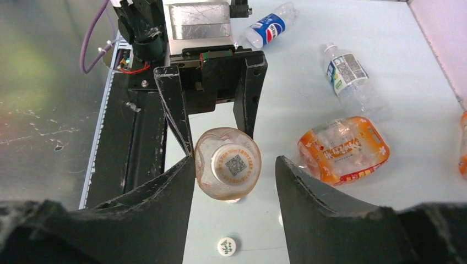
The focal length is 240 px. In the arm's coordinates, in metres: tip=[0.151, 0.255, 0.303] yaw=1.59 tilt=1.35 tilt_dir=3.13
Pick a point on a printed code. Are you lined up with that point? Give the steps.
Printed code: at (235, 164)
Going straight down, the gripper lands at: (232, 168)
Error right in the image ≈ 0.002 m
Error up in the image ≈ 0.003 m
Image right, in the arm's axes = (cos(yaw), sin(yaw)) = (cos(1.59), sin(1.59)) = (-0.019, 1.000)
Image up, in the arm's axes = (-sin(yaw), cos(yaw)) = (-1.000, -0.019)
Move = error right × image right + error up × image up = 0.002 × (-0.019, 1.000) + 0.003 × (-1.000, -0.019) = (-0.003, 0.002) m
Goal = tip + move = (0.151, 0.255) + (-0.003, 0.002) = (0.148, 0.257) m
Distance to move = √((-0.003)² + 0.002²) = 0.004 m
Lined up (within 0.02 m)? 0.004 < 0.02, so yes
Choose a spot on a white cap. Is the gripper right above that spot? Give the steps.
White cap: at (226, 245)
Going straight down, the gripper lands at: (232, 168)
Error right in the image ≈ 0.013 m, ignoring height (the point only appears left of the landing spot because of the viewpoint)
Error up in the image ≈ -0.043 m
Image right, in the arm's axes = (cos(yaw), sin(yaw)) = (cos(1.59), sin(1.59)) = (-0.019, 1.000)
Image up, in the arm's axes = (-sin(yaw), cos(yaw)) = (-1.000, -0.019)
Move = error right × image right + error up × image up = 0.013 × (-0.019, 1.000) + (-0.043) × (-1.000, -0.019) = (0.043, 0.014) m
Goal = tip + move = (0.151, 0.255) + (0.043, 0.014) = (0.194, 0.269) m
Distance to move = √(0.043² + 0.014²) = 0.045 m
Lined up (within 0.02 m)? 0.045 ≥ 0.02, so no
